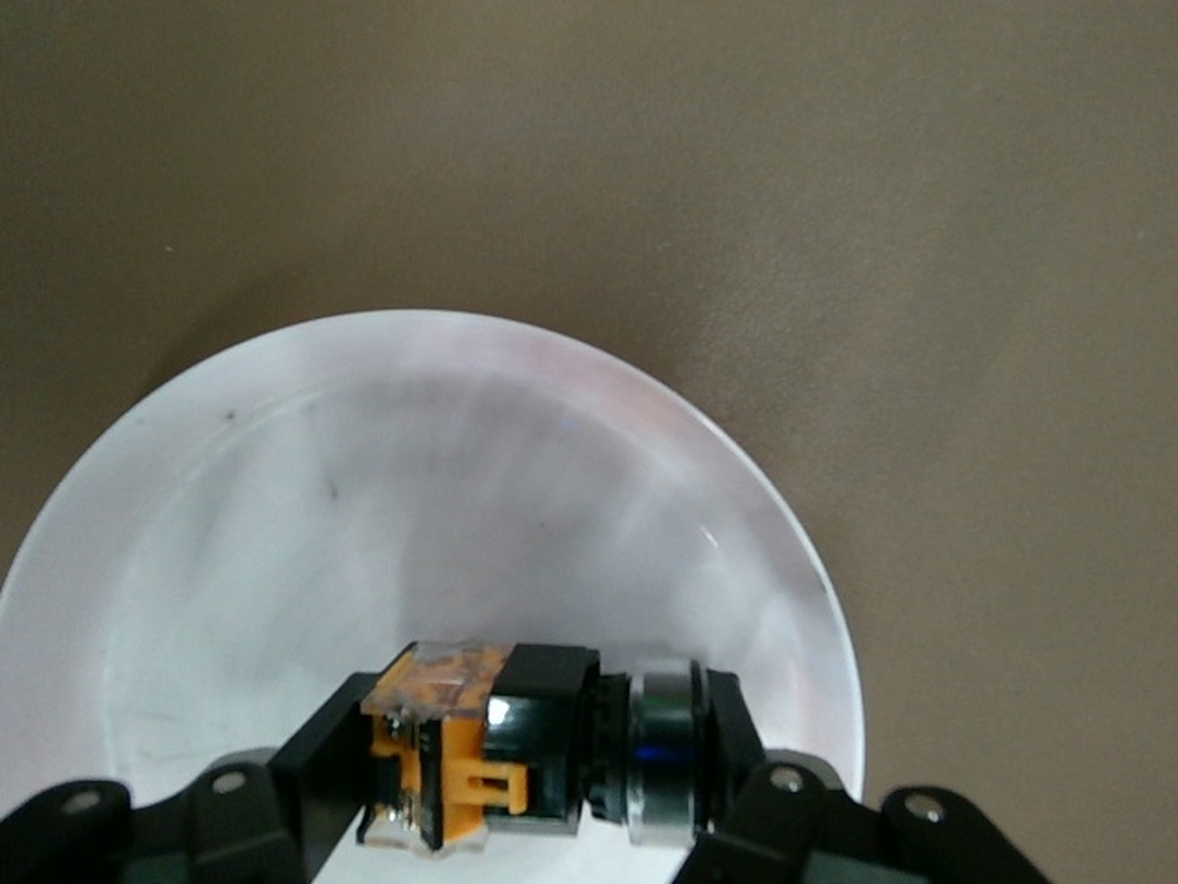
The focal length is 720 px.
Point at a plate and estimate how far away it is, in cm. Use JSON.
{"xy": [358, 487], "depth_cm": 16.1}
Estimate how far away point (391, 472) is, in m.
0.16
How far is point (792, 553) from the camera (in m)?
0.15
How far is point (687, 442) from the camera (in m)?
0.15
